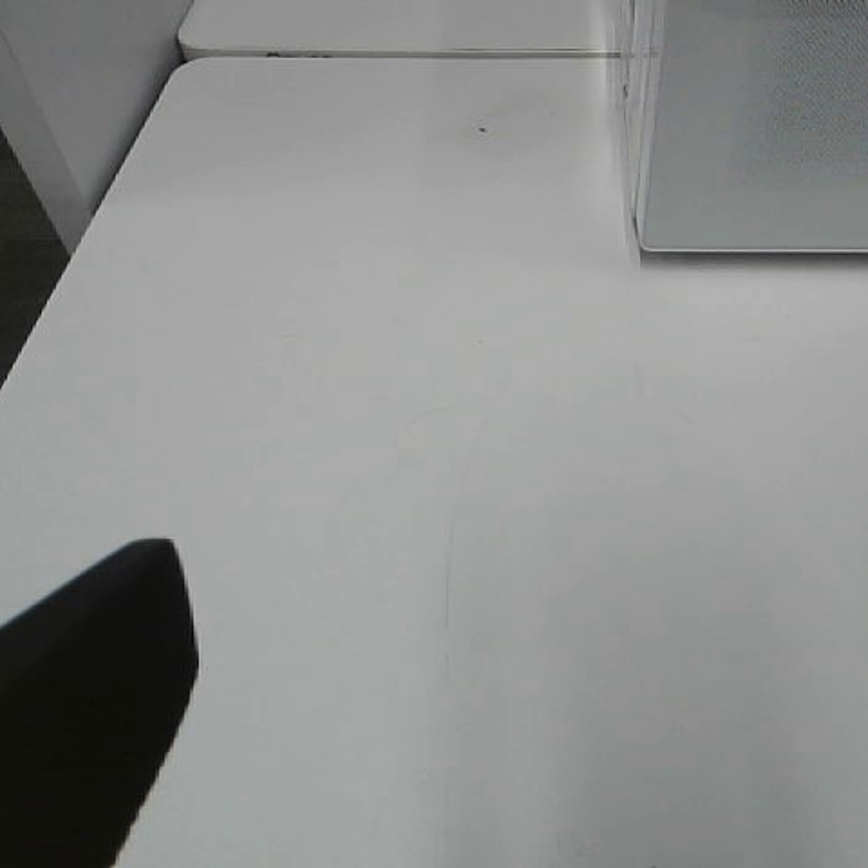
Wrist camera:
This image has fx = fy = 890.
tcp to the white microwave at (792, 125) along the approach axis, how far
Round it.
approximately 15 in

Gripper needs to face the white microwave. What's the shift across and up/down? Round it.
right: 5 in and up: 1 in

